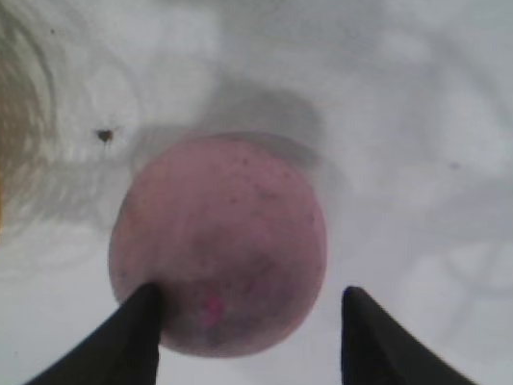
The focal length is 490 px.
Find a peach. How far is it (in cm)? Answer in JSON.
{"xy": [218, 240], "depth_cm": 11.8}
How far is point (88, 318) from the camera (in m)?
0.188
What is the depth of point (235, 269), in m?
0.118
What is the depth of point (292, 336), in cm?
18.5
